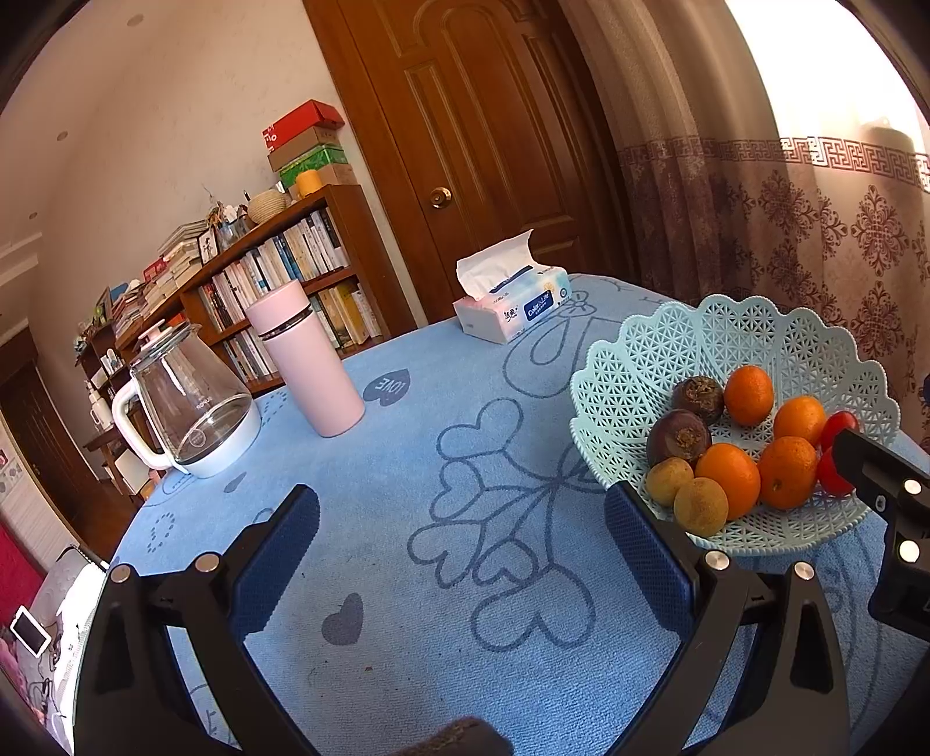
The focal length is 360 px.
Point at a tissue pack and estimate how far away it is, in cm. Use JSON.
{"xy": [528, 292], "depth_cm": 40.7}
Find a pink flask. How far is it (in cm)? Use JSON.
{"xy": [285, 321], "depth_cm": 30.4}
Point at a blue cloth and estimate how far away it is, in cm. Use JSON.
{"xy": [463, 576], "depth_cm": 18.3}
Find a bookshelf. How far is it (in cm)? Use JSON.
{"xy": [369, 268], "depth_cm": 104.6}
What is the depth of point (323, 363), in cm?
34.3
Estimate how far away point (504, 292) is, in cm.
41.0
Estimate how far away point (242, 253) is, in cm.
105.5
